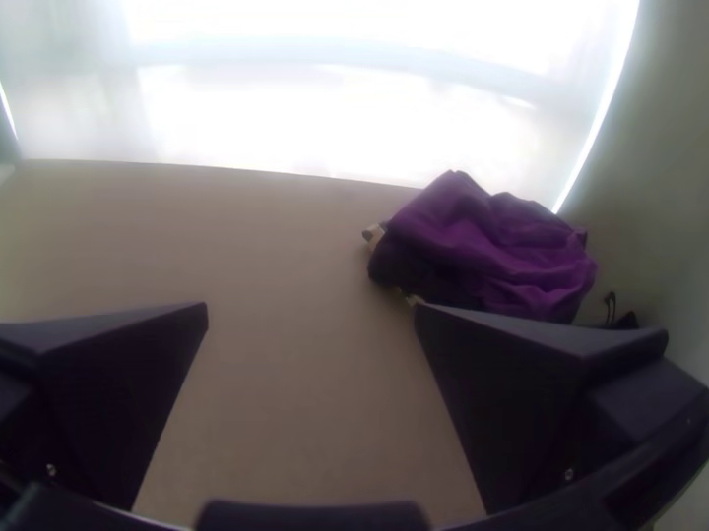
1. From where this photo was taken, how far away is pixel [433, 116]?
About 27.1 in.
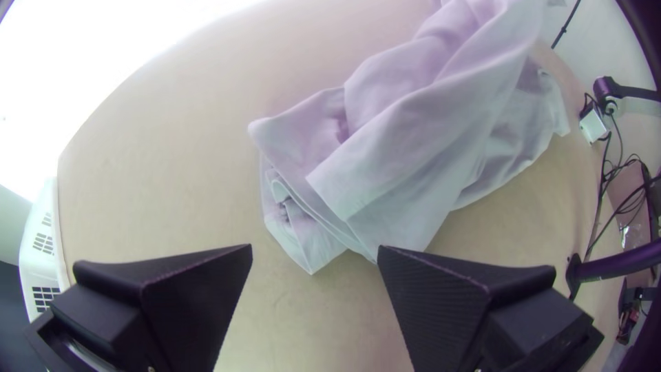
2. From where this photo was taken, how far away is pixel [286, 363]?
About 6.6 in.
